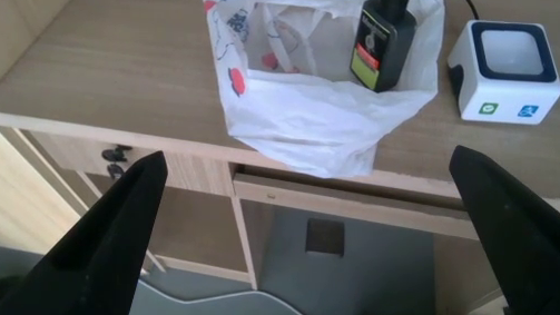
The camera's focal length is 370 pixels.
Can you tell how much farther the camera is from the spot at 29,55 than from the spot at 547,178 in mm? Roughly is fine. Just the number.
108
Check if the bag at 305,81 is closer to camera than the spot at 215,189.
Yep.
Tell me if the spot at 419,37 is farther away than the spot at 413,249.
Nope.
